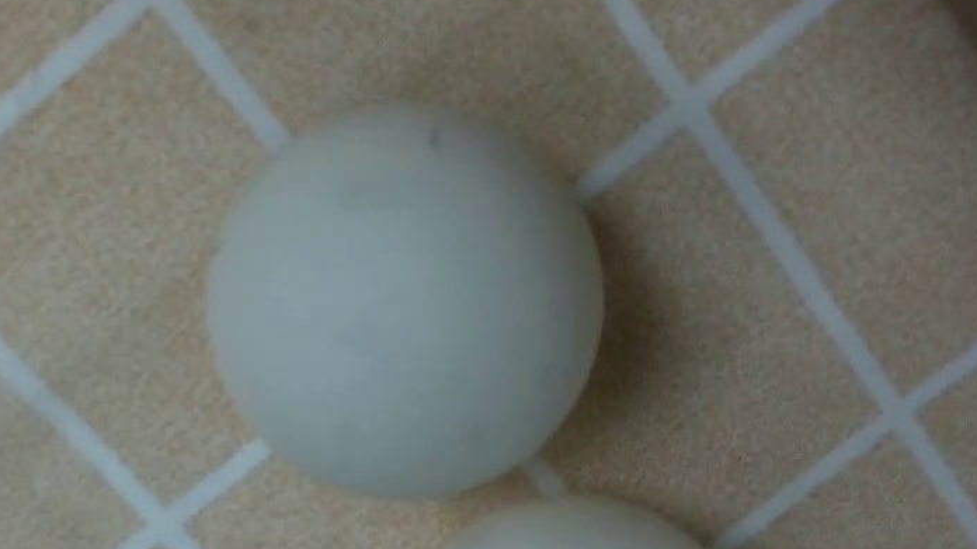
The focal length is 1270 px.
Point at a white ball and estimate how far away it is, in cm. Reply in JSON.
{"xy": [407, 289], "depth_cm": 11.4}
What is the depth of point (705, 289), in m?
0.152
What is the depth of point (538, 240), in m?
0.117
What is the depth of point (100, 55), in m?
0.138
